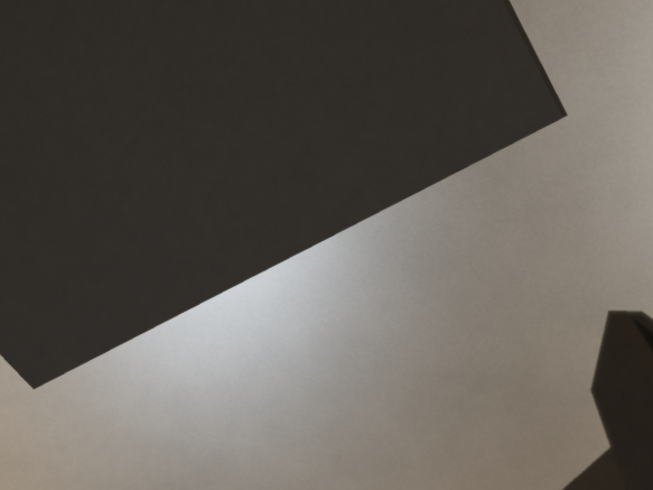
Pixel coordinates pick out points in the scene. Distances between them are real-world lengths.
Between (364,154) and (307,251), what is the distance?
0.259ft

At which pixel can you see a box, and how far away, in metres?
(148, 130), 0.152 metres

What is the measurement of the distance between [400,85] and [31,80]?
5.7 centimetres

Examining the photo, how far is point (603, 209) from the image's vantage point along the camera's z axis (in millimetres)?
226

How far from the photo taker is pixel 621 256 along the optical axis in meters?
0.233

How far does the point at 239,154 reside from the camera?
15.4 centimetres

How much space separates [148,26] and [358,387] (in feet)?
0.442

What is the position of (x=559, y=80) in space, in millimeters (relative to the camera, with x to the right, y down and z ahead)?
(50, -35, 209)

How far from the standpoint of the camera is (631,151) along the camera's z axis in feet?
0.717

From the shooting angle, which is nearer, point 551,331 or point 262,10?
point 262,10

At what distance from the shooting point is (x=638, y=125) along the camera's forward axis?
215 millimetres

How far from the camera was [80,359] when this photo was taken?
17.5 centimetres

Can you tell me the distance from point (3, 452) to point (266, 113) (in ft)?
0.521

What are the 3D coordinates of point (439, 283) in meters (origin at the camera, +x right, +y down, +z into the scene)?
(0.027, 0.009, 0.236)

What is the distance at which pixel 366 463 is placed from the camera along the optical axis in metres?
0.267

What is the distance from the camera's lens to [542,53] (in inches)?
8.12
